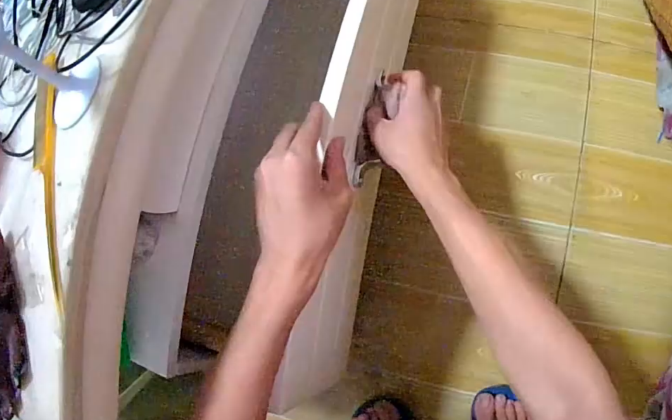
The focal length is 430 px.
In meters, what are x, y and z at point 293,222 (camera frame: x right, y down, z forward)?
(-0.032, 0.009, 0.322)

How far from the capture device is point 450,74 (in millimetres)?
689

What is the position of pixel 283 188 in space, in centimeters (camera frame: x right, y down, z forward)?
(-4.0, -1.5, 32.4)

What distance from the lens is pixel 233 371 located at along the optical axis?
30.9cm

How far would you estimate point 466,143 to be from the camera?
2.140 feet

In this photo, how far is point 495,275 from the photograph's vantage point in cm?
32.6

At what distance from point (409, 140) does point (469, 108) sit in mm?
305

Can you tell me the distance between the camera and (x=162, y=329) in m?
0.397

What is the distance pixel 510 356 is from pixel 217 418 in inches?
9.07

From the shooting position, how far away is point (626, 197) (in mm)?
523

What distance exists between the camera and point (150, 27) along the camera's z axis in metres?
0.274

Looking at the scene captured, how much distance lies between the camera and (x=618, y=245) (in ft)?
1.707

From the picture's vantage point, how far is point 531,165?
23.42 inches

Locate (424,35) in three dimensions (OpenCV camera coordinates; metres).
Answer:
(0.150, -0.315, 0.725)
